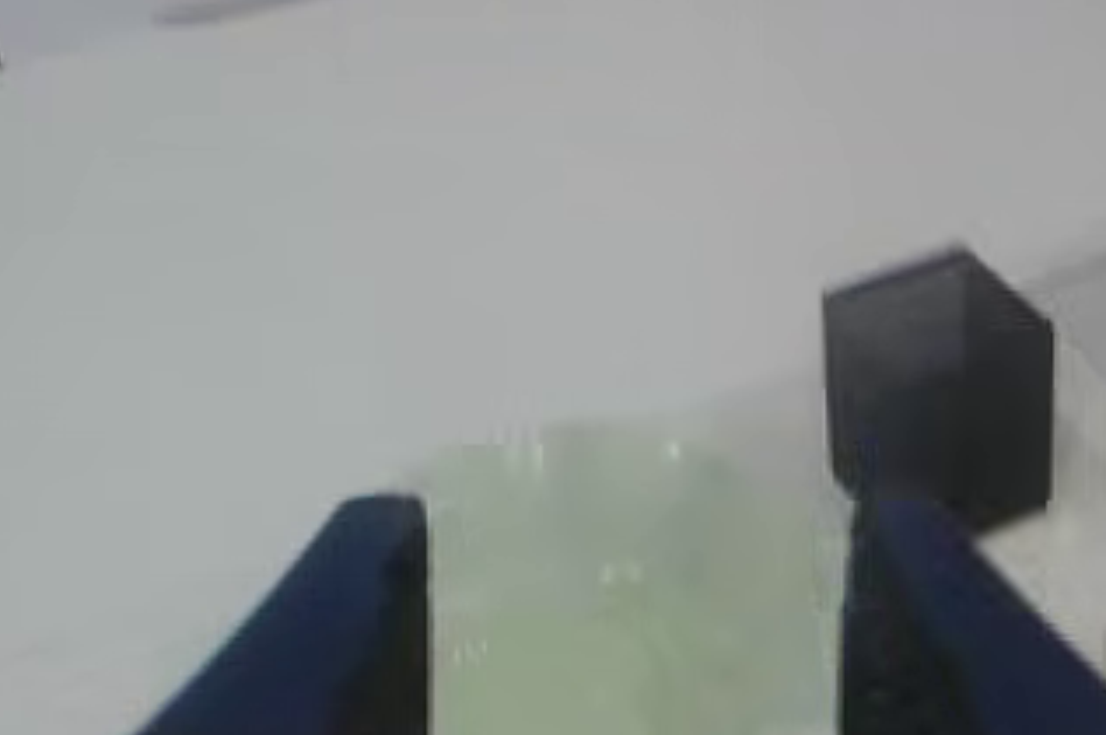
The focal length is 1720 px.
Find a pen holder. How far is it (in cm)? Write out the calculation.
Position in the image: (939, 390)
Opposite edges: (827, 390), (1051, 390)
Apparent span = 1051 - 827 = 224 px
True span ≈ 9.3 cm
Distance from the camera = focal length · true span / apparent span = 1720 · 9.3 / 224 = 71.4 cm
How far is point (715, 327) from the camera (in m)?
0.888
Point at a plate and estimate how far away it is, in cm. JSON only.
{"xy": [603, 635], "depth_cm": 72.0}
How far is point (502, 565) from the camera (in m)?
0.745
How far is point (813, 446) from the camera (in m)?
0.805
